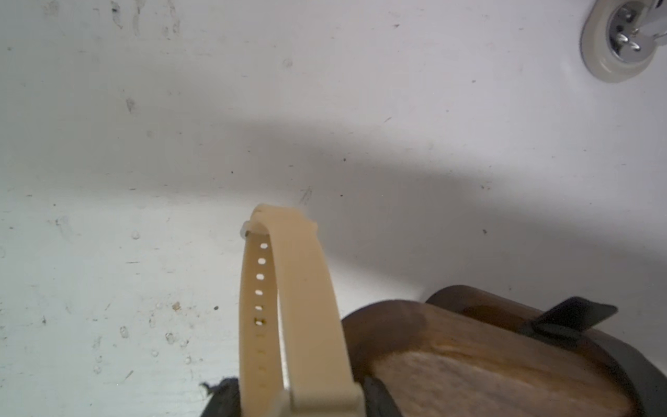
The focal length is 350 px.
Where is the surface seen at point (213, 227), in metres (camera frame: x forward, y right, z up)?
(0.168, -0.059, -0.009)

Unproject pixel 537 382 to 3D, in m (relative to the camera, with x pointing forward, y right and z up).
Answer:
(0.106, 0.057, -0.046)

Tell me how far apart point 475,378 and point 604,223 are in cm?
15.4

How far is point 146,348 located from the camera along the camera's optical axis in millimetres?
167

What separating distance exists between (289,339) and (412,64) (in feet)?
0.484

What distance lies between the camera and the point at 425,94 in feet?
0.594

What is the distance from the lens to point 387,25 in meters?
0.175

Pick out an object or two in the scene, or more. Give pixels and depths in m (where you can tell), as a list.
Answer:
- beige wristwatch (312, 354): 0.075 m
- cream watch (306, 311)

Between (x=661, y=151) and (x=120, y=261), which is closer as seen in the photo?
(x=120, y=261)

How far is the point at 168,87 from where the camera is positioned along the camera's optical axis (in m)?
0.159

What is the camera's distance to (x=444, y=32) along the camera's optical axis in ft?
0.591

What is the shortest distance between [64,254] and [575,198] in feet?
0.857

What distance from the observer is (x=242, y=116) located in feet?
0.544

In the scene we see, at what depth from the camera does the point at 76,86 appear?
5.95 inches

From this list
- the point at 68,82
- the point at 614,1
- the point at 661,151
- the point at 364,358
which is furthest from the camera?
the point at 661,151

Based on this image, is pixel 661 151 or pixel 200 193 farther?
pixel 661 151

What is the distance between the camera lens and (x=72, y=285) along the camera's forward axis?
0.158 meters

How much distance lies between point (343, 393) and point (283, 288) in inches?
0.98
